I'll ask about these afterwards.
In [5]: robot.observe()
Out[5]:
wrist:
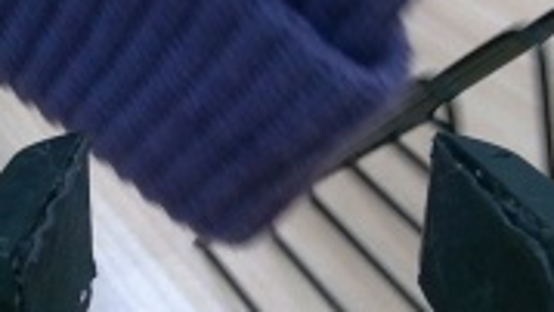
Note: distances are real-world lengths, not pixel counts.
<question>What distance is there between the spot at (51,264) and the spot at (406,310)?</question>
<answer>Just about 0.258 m.</answer>
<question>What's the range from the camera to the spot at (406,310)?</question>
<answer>I'd say 0.313 m.</answer>
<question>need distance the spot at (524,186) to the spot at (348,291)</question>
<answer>Just about 0.238 m.</answer>
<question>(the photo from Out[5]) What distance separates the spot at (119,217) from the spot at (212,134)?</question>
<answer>roughly 0.231 m</answer>
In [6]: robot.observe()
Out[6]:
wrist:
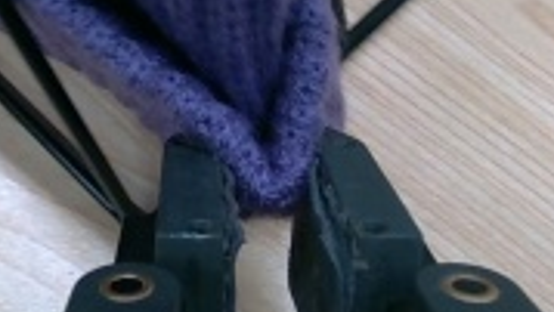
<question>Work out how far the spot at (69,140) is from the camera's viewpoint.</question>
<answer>About 0.144 m.</answer>
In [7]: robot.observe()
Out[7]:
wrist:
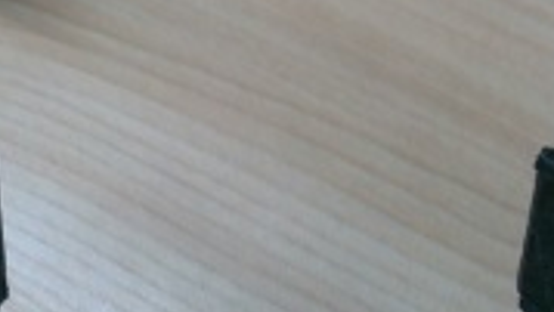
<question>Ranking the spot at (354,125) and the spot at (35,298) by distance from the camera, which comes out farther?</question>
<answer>It's the spot at (354,125).</answer>
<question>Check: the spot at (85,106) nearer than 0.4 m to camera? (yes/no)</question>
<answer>Yes</answer>
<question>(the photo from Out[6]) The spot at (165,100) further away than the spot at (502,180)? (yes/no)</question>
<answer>No</answer>
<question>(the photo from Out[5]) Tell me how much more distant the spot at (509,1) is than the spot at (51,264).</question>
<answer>Roughly 0.403 m.</answer>
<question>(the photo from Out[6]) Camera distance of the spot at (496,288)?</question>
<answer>I'd estimate 0.069 m.</answer>
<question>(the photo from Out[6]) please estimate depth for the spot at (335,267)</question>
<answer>Close to 0.077 m.</answer>
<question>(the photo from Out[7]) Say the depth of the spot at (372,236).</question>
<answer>About 0.173 m from the camera.</answer>
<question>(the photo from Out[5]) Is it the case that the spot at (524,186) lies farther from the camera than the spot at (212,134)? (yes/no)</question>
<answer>No</answer>
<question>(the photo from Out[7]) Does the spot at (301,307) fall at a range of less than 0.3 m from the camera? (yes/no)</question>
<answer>Yes</answer>
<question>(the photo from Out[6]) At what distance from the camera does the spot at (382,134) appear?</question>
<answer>Close to 0.154 m.</answer>
